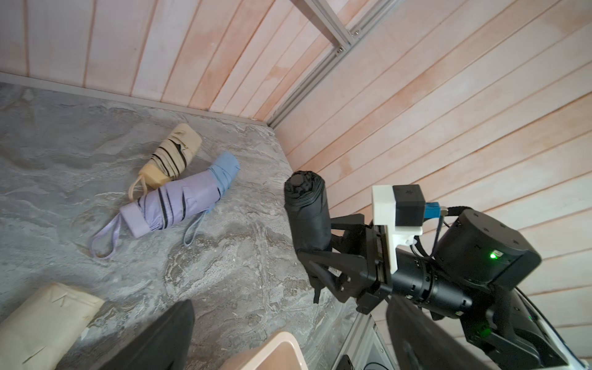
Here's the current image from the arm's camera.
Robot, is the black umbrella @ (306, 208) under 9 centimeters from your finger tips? nope
